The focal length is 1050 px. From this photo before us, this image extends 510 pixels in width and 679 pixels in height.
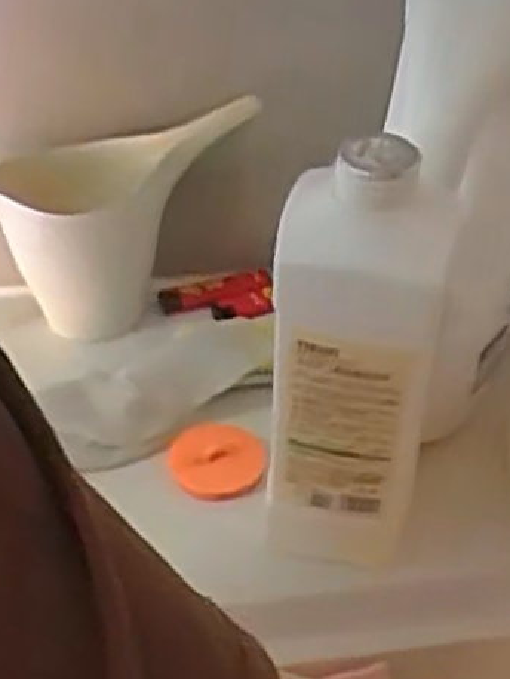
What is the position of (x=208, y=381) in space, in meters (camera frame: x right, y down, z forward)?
(-0.029, 0.027, 0.674)

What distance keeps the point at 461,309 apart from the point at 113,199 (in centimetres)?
22.7

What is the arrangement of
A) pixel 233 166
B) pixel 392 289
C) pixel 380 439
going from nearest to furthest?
1. pixel 392 289
2. pixel 380 439
3. pixel 233 166

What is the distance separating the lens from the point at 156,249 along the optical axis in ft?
2.58

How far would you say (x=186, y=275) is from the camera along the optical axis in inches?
30.33

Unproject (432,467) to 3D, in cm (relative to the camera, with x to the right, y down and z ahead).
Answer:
(11.0, 7.9, 64.7)

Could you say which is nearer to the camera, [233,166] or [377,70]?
[377,70]

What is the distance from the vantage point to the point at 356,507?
1.814ft

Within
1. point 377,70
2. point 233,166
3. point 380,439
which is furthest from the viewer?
point 233,166

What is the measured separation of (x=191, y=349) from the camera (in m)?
0.68

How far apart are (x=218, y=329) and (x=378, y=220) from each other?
23.5 centimetres

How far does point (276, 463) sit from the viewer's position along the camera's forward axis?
551 millimetres

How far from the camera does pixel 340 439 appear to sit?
524 mm

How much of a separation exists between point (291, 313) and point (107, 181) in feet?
0.76

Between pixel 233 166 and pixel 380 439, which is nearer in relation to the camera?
pixel 380 439

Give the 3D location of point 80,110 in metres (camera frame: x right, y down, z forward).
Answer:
(-0.105, -0.137, 0.691)

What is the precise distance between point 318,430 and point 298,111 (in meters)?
0.25

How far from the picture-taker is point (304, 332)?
1.618 ft

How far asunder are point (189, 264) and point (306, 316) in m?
0.30

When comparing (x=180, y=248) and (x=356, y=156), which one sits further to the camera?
(x=180, y=248)

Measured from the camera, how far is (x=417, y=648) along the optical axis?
0.56m

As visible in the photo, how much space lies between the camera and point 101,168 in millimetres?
680

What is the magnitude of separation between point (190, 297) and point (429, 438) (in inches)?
8.49
